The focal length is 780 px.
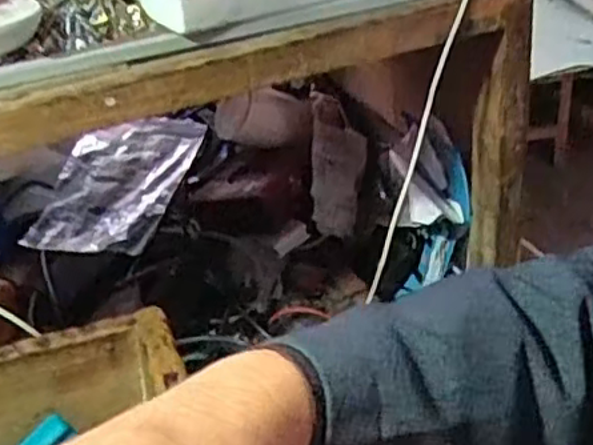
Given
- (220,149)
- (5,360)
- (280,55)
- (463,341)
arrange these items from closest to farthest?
1. (463,341)
2. (5,360)
3. (280,55)
4. (220,149)

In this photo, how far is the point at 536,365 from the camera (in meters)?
0.331

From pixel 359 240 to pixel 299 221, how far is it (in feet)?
0.229

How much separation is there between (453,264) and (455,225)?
39 millimetres

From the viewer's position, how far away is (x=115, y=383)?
471 mm

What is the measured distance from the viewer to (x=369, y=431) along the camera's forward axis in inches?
11.25

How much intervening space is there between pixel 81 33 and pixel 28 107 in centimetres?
7.5

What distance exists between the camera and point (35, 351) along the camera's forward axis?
0.443 metres

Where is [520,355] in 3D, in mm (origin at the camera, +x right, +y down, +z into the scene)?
(93, 55, 328)

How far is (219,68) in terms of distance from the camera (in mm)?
519

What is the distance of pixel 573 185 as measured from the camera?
185.8 cm

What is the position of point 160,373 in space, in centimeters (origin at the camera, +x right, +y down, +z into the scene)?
(-7.2, 8.0, 41.9)

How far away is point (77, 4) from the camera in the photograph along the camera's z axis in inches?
21.82

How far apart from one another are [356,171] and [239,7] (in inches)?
14.58

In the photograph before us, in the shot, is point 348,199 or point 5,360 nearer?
point 5,360

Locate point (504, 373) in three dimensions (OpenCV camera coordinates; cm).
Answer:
(8.4, 6.1, 32.1)

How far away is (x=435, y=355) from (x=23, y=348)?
0.799 feet

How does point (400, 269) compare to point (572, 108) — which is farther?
point (572, 108)

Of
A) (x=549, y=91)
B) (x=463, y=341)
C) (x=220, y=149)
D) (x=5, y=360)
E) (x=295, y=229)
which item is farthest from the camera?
(x=549, y=91)

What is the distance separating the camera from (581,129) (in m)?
1.855

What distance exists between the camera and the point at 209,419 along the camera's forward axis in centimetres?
25.2

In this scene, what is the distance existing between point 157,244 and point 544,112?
3.977 feet

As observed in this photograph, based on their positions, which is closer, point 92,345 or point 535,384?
point 535,384
